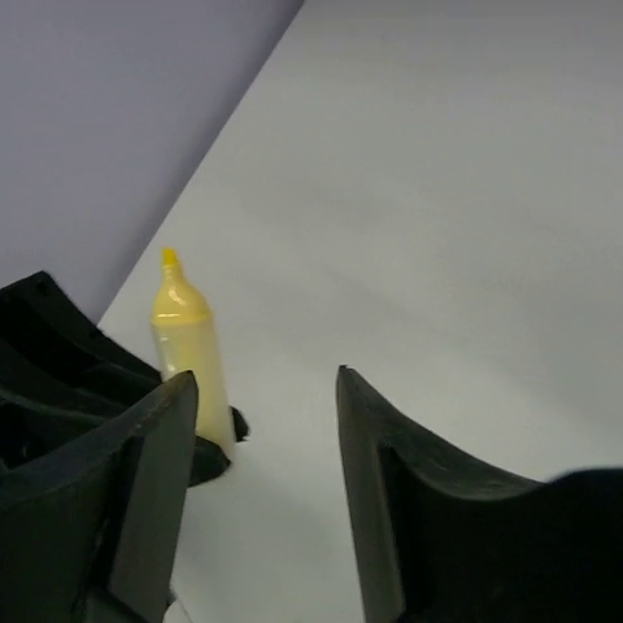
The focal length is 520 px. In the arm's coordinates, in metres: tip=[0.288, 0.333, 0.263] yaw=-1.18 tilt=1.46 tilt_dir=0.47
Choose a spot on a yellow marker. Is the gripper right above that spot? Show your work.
Yellow marker: pixel (182, 314)
Spot straight below the gripper: (502, 509)
Error right in the picture ≈ -0.035 m
Error up in the picture ≈ 0.034 m
Picture right, in the arm's axes = (cos(yaw), sin(yaw)) = (cos(-1.18), sin(-1.18)) = (0.381, -0.925)
Picture up, in the arm's axes = (-sin(yaw), cos(yaw)) = (0.925, 0.381)
Move = error right × picture right + error up × picture up = -0.035 × (0.381, -0.925) + 0.034 × (0.925, 0.381) = (0.018, 0.045) m
Target = tip + move = (0.288, 0.333) + (0.018, 0.045) = (0.306, 0.378) m
Distance to move = √(0.018² + 0.045²) = 0.048 m
Lined up (within 0.02 m)? 0.048 ≥ 0.02, so no
